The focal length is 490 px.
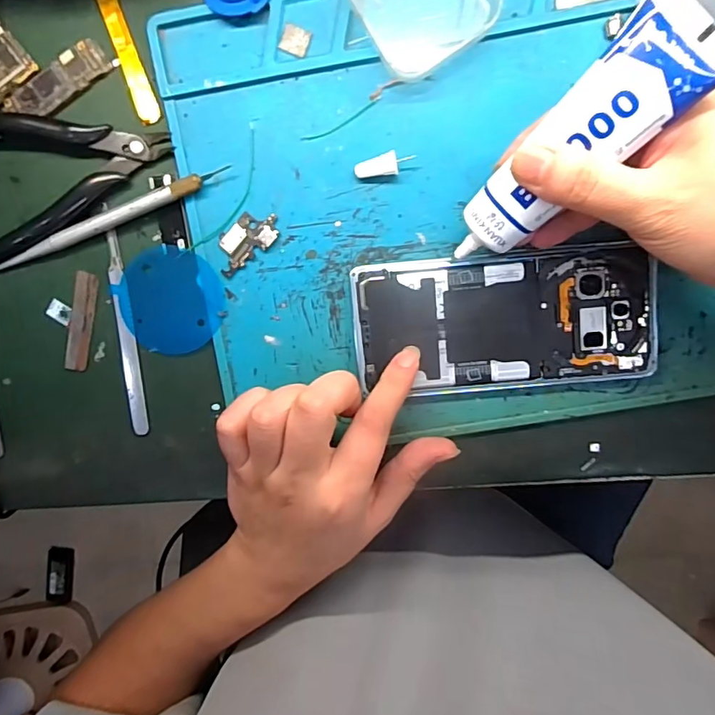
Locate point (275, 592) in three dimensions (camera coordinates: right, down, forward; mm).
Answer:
(-48, 136, 287)

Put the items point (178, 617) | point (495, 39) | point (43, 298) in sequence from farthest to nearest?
point (178, 617) → point (43, 298) → point (495, 39)

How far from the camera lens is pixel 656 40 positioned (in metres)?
0.187

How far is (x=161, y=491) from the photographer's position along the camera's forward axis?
0.301 m

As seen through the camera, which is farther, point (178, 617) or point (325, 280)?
point (178, 617)

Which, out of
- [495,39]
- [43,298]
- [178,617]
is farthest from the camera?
[178,617]

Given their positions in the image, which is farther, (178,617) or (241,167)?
(178,617)

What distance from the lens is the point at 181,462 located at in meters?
0.301

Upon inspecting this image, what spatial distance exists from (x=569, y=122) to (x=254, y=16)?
16.8cm

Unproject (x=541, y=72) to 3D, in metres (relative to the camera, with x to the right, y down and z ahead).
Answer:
(0.096, -0.149, 0.257)

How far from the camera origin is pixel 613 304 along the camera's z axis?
0.269m

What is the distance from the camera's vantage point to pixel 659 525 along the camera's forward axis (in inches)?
46.69

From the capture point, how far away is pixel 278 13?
0.253 m

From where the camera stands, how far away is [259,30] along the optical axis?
0.256m

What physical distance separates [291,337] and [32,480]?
0.177 metres

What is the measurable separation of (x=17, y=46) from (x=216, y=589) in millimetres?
324

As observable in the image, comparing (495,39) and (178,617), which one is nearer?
(495,39)

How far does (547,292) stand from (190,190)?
20.0 cm

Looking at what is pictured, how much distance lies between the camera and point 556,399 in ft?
0.934

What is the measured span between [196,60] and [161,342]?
153 millimetres

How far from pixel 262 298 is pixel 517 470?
7.21 inches

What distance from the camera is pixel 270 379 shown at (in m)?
0.287

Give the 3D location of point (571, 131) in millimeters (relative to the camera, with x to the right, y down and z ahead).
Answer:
(90, -95, 208)
